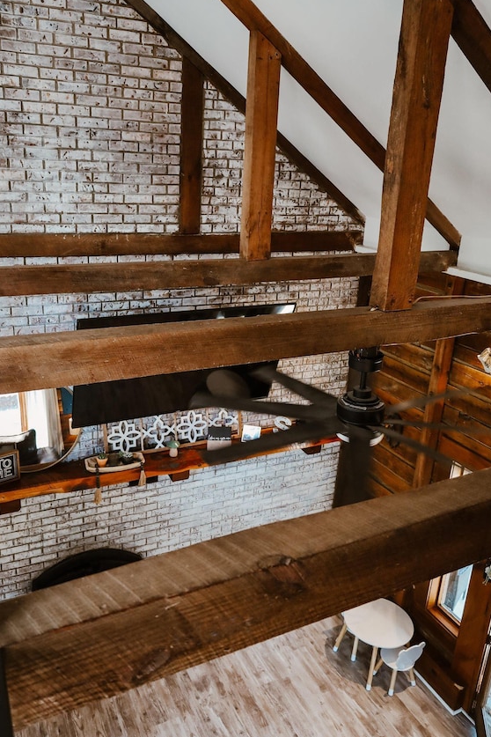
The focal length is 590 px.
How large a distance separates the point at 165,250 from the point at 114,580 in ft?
13.2

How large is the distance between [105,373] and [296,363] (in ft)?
12.3

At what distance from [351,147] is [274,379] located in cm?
236

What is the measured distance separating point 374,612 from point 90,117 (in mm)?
4744

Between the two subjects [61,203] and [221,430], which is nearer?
[61,203]

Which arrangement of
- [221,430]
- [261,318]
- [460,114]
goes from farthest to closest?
[221,430]
[460,114]
[261,318]

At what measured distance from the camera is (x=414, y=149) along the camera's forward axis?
238 cm

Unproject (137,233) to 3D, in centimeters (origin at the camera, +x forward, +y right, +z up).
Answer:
(460, -85, 106)

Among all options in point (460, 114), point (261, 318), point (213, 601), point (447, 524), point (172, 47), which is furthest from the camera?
point (172, 47)

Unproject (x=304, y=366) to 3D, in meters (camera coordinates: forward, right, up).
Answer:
(5.76, 0.58, 0.02)

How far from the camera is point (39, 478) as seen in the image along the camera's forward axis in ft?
15.8

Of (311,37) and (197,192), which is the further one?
(197,192)

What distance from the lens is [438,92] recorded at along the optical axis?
2.36 meters

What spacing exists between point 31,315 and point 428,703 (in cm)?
464

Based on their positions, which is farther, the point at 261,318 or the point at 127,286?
the point at 127,286

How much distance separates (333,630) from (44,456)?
325cm

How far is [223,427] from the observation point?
18.1ft

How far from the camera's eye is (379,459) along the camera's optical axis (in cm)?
612

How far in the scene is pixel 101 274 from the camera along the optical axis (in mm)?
3371

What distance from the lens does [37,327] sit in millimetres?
4498

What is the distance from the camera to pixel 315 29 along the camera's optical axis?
320cm

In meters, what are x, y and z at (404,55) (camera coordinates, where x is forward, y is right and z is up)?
(2.33, 0.63, 1.24)

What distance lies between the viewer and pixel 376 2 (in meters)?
2.72
